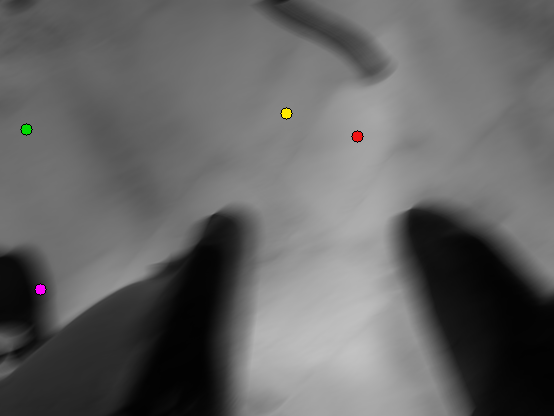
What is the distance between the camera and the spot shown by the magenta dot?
22.9 inches.
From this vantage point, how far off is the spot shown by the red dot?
I'd say 24.6 inches.
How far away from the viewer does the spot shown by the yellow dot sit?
Approximately 24.1 inches.
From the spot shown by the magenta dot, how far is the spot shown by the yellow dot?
The distance is about 20.3 inches.
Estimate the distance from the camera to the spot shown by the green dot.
Roughly 22.7 inches from the viewpoint.
